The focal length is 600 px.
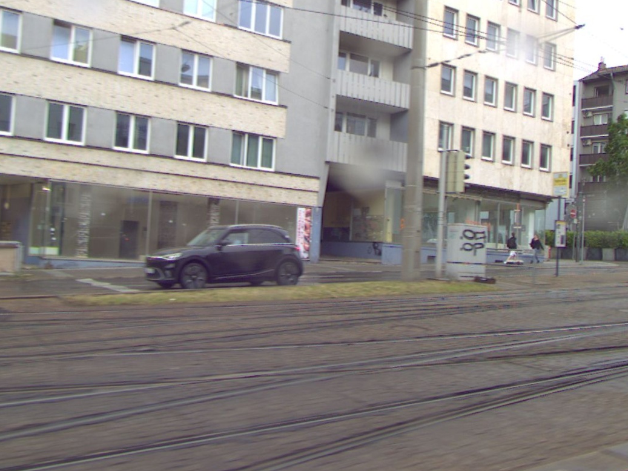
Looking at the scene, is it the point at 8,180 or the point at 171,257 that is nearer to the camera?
the point at 171,257

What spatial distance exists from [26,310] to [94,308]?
3.29 ft

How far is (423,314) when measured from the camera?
954cm

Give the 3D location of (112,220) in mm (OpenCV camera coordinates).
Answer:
(-10218, -739, 29361)

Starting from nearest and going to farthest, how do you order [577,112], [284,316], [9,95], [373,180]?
[284,316] < [9,95] < [373,180] < [577,112]

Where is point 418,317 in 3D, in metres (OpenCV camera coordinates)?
(1.57, 1.20, 9.31)

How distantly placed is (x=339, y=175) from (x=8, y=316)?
24.5 m

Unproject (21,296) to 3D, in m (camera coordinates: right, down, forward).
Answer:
(-5.18, 1.05, 10.17)

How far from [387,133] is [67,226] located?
15.2m

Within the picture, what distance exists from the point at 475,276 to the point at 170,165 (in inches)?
485

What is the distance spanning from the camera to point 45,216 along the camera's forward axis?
2185 cm

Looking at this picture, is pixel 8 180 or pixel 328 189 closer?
pixel 8 180

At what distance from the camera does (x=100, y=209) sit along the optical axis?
28993 millimetres

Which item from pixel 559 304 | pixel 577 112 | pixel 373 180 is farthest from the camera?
pixel 577 112

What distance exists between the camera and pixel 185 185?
23.1m

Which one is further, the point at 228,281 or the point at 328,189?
the point at 328,189

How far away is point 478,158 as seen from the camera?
103 ft

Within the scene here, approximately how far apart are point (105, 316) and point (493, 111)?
90.3 ft

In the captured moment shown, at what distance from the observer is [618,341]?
25.3ft

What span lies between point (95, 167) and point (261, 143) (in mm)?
7234

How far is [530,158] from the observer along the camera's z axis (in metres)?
33.9

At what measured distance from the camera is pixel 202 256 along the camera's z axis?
14.3m

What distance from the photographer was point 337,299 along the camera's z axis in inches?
440
